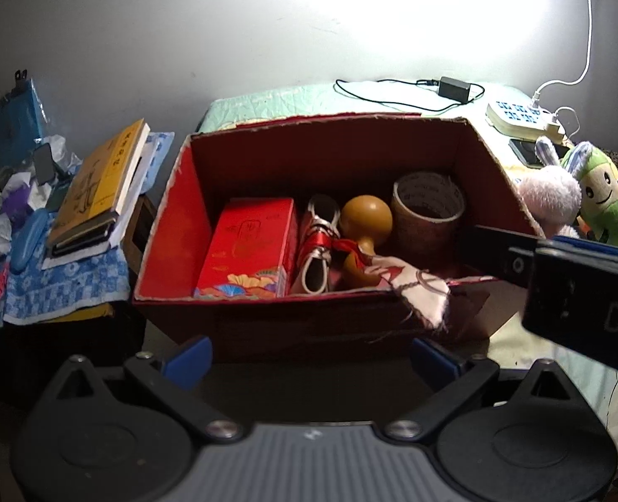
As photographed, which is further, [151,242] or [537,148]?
[537,148]

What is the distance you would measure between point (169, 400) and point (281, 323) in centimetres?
13.2

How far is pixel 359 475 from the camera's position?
0.145 feet

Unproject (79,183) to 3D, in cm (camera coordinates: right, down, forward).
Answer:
(-43.6, -13.1, 46.0)

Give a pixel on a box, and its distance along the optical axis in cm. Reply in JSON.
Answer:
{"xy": [171, 218], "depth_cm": 24.1}

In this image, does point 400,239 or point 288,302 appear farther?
point 400,239

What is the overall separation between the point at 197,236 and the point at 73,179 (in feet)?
1.507

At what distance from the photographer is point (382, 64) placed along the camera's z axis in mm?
573

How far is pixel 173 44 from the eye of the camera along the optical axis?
0.486 m

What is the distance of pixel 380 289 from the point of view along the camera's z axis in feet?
0.559

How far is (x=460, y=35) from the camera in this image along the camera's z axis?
49.9 cm

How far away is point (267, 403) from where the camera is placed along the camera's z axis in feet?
0.830

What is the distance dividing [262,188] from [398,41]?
481mm

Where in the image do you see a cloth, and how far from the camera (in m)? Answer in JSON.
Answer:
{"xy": [413, 289], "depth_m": 0.162}

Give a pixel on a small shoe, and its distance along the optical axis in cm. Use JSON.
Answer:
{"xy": [317, 244], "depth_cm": 29.2}

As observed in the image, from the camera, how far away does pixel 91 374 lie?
71 millimetres

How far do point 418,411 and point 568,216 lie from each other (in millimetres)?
293

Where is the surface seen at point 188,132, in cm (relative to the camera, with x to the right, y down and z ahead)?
(-28.9, -28.5, 66.6)

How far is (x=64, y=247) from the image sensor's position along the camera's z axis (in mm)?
397

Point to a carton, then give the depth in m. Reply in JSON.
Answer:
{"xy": [246, 247], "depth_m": 0.296}

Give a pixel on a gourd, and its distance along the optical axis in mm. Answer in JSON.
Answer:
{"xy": [364, 235], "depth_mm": 303}

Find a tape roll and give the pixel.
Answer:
[426,215]
